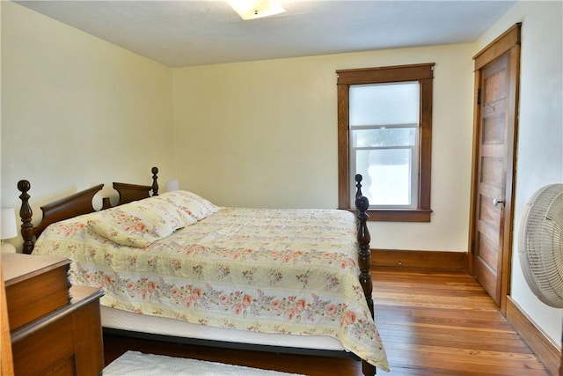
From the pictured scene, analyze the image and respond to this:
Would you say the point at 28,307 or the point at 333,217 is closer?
the point at 28,307

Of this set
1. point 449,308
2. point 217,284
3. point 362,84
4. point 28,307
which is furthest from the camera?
point 362,84

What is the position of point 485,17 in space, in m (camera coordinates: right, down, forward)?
(1.65, -1.39, 2.85)

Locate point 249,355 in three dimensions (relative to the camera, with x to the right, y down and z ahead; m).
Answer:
(-0.21, 1.11, 2.33)

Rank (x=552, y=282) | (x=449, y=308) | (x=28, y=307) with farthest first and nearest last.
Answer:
(x=449, y=308)
(x=552, y=282)
(x=28, y=307)

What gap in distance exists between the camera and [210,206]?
11.4ft

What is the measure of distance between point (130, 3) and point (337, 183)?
2.61m

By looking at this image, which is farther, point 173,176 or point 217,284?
point 173,176

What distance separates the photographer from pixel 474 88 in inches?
141

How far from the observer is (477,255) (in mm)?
3553

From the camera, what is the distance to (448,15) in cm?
279

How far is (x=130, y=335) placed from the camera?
7.48ft

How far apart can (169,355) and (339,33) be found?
2.93m

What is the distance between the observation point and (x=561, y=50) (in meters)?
2.04

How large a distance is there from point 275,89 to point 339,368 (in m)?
2.96

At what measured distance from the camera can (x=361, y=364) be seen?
2.03 metres

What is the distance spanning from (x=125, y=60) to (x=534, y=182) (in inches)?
143

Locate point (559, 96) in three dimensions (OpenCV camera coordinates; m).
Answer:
(1.63, -0.54, 2.06)

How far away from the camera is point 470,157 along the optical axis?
3.70 m

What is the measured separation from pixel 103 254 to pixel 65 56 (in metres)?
1.67

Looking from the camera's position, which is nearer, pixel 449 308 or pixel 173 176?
pixel 449 308

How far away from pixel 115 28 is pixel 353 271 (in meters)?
2.70

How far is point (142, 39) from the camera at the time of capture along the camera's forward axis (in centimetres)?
319
